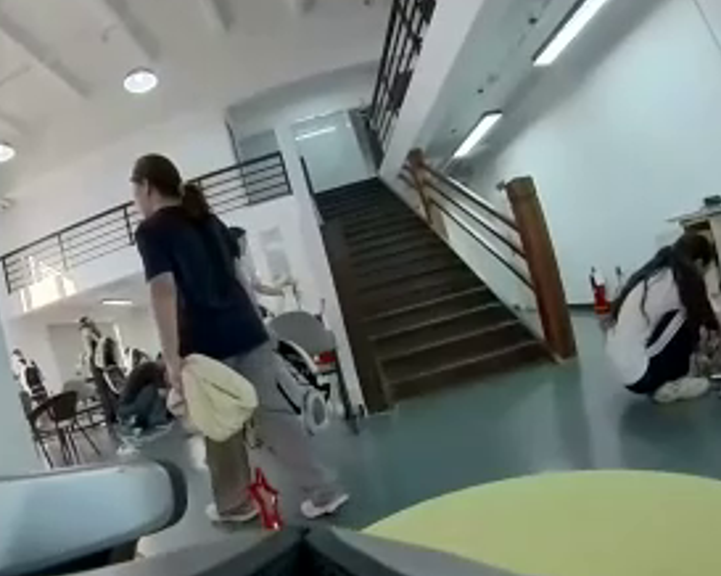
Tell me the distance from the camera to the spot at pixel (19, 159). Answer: ~5.87 m
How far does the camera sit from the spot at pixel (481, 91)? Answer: ~3.90 m
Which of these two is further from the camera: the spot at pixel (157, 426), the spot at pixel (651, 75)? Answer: the spot at pixel (157, 426)
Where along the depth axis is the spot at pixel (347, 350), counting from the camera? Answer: ~2.44 m
